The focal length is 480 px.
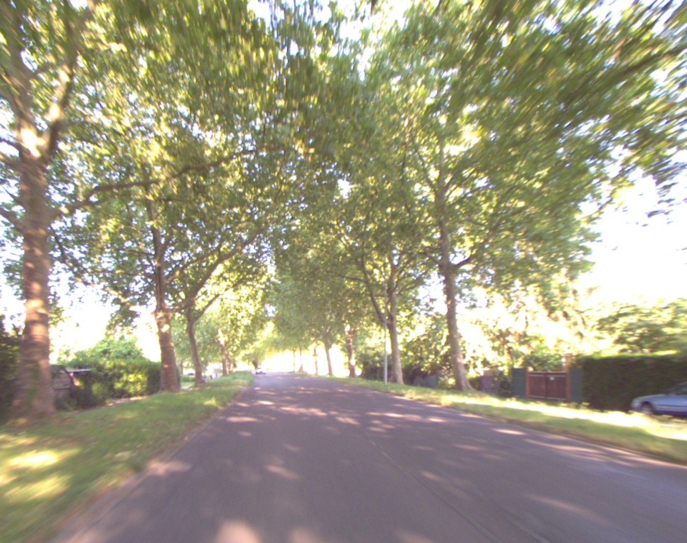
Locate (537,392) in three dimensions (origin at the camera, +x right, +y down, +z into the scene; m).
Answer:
(10.62, 6.86, 27.76)

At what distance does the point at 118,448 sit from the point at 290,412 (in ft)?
28.2

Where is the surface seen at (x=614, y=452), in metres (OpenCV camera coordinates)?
(4.51, 3.09, 8.39)

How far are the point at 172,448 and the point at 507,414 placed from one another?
30.7 feet

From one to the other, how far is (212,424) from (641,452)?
9.66m

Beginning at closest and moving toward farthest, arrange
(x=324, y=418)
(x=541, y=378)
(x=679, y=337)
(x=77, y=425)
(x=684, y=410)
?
(x=77, y=425)
(x=324, y=418)
(x=684, y=410)
(x=679, y=337)
(x=541, y=378)

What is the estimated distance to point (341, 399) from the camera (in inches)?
841

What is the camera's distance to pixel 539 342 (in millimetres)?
32669

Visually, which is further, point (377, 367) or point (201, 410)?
point (377, 367)

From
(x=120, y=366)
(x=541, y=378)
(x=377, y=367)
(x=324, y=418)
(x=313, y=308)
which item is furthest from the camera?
(x=377, y=367)

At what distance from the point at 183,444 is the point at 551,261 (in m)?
17.7

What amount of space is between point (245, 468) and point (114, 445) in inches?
109

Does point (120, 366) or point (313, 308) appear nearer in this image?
point (120, 366)

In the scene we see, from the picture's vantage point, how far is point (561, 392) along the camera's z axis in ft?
84.5

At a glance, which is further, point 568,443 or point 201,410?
point 201,410

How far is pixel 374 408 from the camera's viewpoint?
17.1 m

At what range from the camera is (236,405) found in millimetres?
18730

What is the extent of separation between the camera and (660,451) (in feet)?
26.8

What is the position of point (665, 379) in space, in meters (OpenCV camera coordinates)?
(11.63, 4.10, 18.98)

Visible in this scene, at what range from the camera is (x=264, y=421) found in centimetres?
1323

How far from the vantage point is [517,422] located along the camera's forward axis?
39.2 feet

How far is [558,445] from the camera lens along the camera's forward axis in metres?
9.31

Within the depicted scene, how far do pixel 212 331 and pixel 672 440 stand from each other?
5611cm
